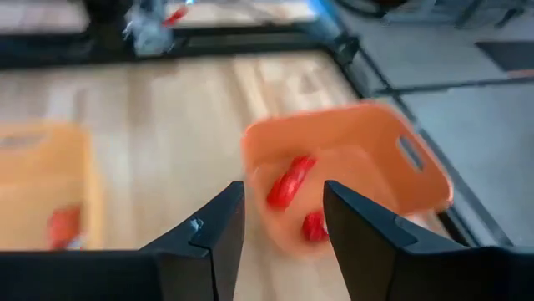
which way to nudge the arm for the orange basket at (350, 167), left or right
right
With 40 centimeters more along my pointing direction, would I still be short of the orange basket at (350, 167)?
no
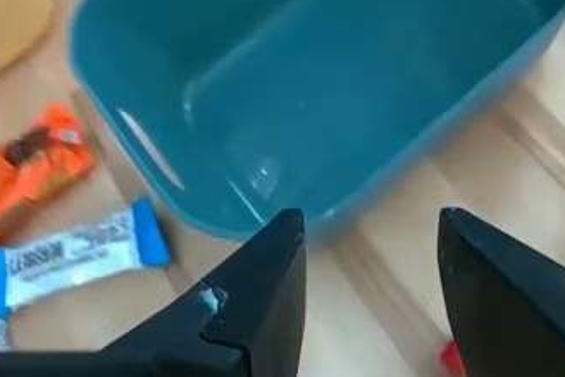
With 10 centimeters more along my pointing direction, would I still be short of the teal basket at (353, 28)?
yes
